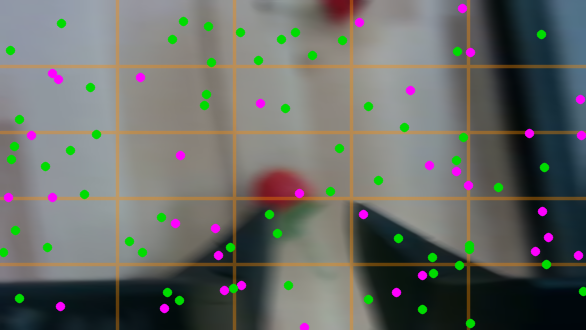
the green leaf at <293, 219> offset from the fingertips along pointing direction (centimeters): 2.4
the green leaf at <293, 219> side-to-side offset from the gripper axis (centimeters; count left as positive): +1.0
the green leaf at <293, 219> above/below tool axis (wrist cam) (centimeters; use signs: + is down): +1.7
